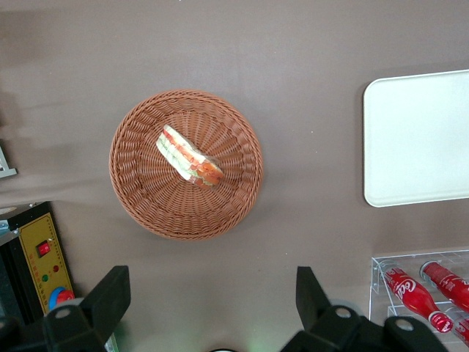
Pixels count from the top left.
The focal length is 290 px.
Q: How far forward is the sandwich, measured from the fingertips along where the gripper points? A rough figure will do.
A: approximately 33 centimeters
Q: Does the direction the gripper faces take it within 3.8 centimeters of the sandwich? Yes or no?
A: no
